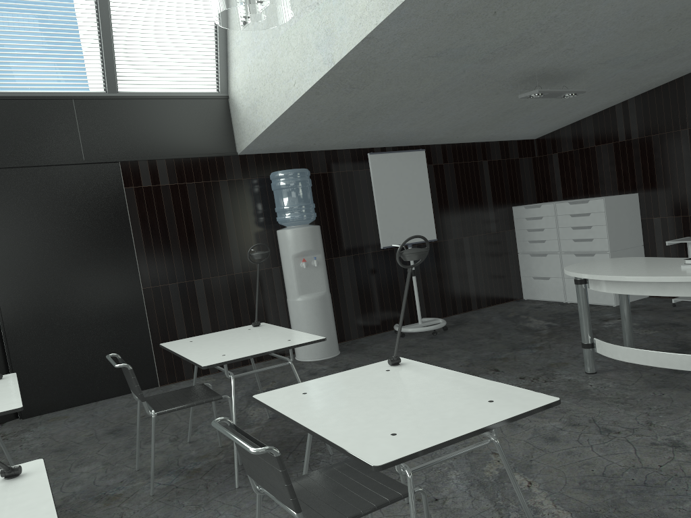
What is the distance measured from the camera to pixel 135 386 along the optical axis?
9.98 ft

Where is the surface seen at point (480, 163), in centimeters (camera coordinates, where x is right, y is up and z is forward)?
(162, 115, 718)

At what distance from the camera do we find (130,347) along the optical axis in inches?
203

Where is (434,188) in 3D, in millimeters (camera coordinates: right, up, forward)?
(1011, 803, 6817)

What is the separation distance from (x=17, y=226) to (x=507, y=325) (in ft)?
14.9

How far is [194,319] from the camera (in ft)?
17.8

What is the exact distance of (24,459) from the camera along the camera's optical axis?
12.6ft

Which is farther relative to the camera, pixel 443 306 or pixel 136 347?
pixel 443 306

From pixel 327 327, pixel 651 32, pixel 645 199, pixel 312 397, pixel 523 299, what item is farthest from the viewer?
pixel 523 299

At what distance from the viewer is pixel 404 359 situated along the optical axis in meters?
2.60

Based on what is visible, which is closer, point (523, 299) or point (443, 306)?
point (443, 306)

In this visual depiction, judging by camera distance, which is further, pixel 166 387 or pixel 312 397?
pixel 166 387

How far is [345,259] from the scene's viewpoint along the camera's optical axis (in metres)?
6.21

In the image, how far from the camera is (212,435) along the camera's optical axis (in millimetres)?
3877

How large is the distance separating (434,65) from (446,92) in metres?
0.72

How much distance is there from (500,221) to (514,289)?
0.87 m

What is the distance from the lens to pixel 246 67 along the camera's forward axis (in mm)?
5170

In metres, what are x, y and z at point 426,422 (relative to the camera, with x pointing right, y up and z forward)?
(0.25, -0.50, 1.81)

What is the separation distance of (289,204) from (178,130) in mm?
1183

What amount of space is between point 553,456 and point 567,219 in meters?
4.25

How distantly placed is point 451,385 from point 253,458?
744mm

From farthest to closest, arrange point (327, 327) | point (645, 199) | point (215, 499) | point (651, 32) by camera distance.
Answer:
point (645, 199) → point (327, 327) → point (651, 32) → point (215, 499)

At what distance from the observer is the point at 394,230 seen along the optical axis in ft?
19.9
